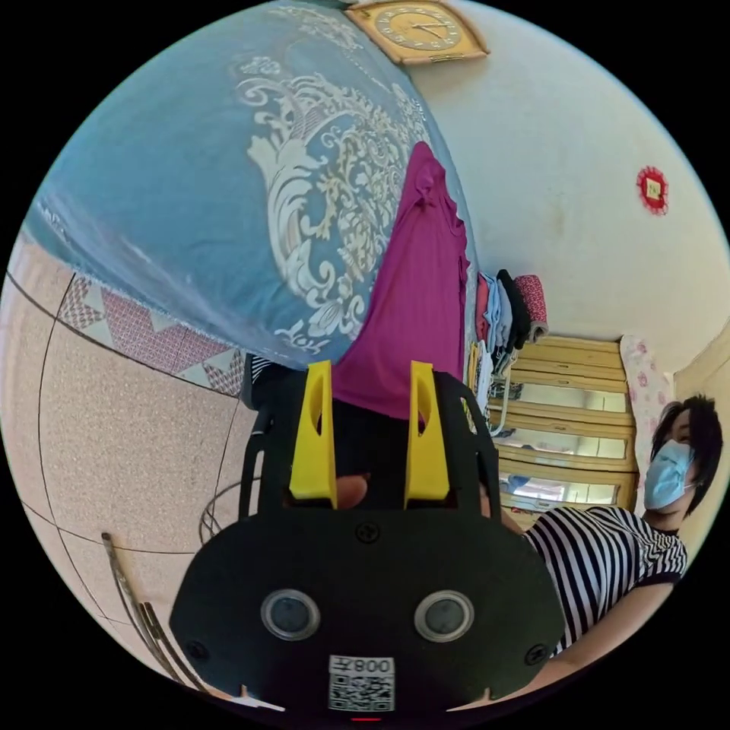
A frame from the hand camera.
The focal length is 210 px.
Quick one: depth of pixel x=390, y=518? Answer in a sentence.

The depth of pixel x=390, y=518 is 5.0 centimeters.

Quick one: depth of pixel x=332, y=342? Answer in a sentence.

The depth of pixel x=332, y=342 is 25.2 centimeters.

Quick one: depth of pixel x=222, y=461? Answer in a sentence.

The depth of pixel x=222, y=461 is 68.1 centimeters.

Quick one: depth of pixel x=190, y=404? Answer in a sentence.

The depth of pixel x=190, y=404 is 56.7 centimeters.

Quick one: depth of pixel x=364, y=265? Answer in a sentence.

The depth of pixel x=364, y=265 is 25.8 centimeters.

